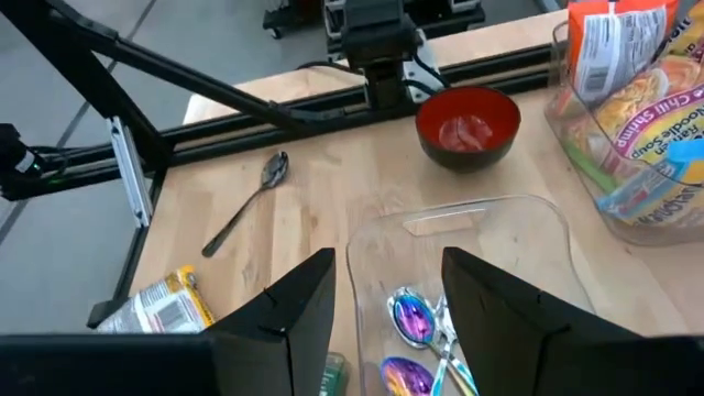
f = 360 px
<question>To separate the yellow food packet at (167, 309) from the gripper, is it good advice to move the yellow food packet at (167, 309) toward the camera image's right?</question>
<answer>no</answer>
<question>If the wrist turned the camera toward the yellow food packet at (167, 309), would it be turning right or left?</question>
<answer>left</answer>
